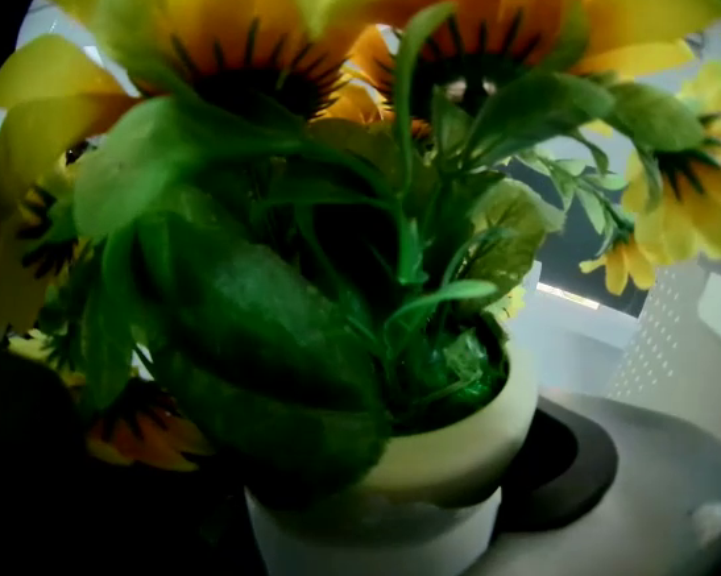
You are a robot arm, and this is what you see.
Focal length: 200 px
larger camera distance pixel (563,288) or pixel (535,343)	pixel (563,288)
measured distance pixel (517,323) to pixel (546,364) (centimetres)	7.5
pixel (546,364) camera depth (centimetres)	14.0
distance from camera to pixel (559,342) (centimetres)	16.7
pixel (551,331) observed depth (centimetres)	18.5
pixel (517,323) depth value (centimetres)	20.6
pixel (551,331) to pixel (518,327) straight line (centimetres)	4.9
